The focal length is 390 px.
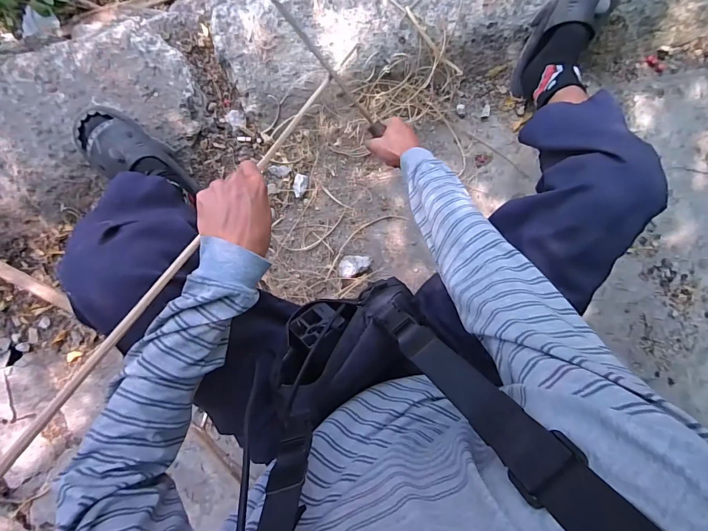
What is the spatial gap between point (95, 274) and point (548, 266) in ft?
1.771

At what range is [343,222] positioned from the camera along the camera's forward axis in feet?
3.120

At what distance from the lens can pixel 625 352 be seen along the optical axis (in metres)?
0.976

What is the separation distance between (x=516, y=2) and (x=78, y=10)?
113.0 cm

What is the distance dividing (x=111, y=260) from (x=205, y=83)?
637mm

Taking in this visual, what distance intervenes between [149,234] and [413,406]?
397mm

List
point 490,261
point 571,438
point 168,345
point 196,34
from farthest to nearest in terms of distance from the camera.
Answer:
point 196,34 > point 490,261 > point 168,345 > point 571,438

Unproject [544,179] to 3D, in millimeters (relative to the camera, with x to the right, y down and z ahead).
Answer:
(283, -127, 572)

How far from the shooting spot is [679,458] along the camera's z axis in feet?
0.678

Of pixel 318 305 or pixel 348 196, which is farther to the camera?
pixel 348 196

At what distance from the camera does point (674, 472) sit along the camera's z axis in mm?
205

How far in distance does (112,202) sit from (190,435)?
67.9cm

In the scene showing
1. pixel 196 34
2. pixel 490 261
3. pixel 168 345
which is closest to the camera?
pixel 168 345

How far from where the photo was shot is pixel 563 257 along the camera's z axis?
49.0 centimetres

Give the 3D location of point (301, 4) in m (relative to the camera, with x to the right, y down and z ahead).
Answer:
(-0.109, -0.546, 0.805)

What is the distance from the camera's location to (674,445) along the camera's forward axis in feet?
0.697

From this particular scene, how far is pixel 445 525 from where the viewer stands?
255 millimetres

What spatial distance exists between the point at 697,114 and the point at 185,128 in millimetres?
1209

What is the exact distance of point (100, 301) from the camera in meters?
0.408

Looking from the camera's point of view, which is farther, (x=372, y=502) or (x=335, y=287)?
(x=335, y=287)

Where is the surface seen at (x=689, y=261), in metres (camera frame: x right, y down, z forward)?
(0.852, -0.010, 0.977)

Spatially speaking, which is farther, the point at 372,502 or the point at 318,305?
the point at 318,305

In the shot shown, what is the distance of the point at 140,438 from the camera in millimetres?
373
